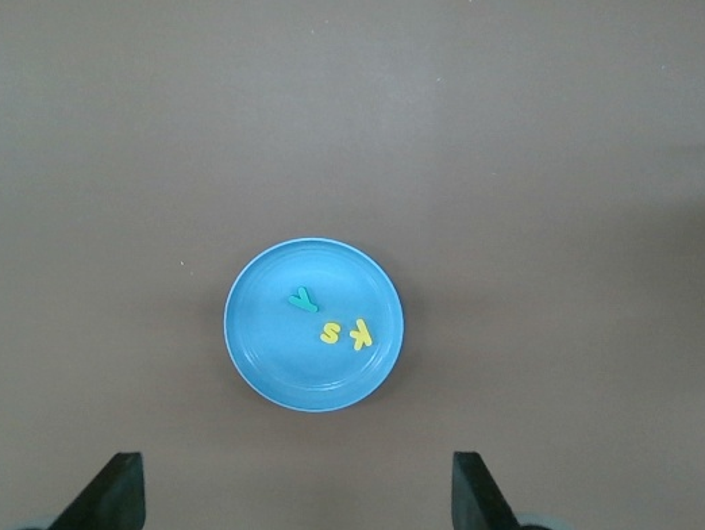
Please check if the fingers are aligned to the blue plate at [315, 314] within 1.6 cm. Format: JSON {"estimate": false}
